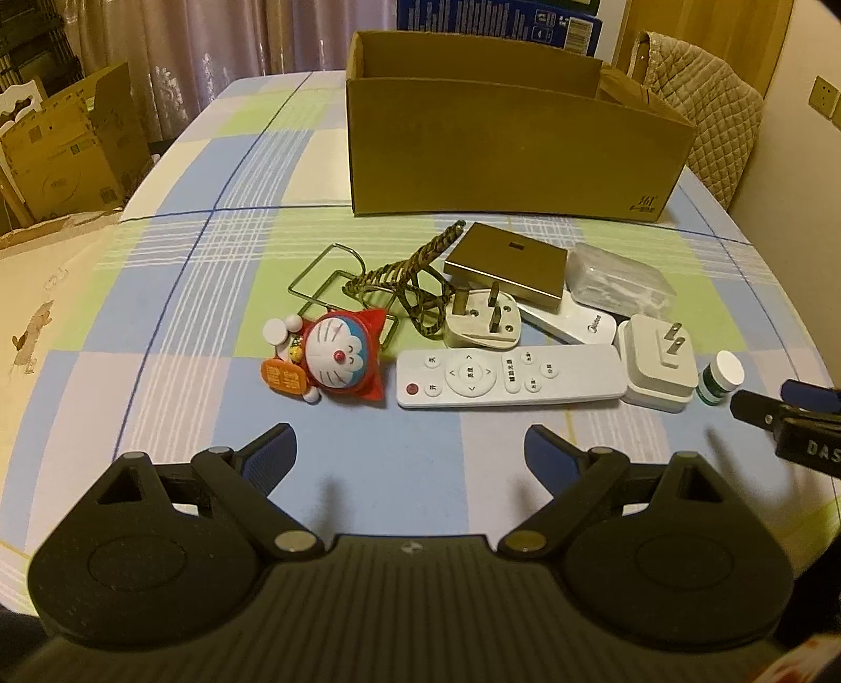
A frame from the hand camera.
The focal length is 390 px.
Q1. Does the three-pin plug come in narrower than 10 centimetres?
A1. Yep

Q2. Image question: is the open cardboard box near 504,153 up or down from the white remote?
A2. up

Q3. The white remote is the target. Which way does the Doraemon toy have to move in the image to reach it, right or left?
A3. right

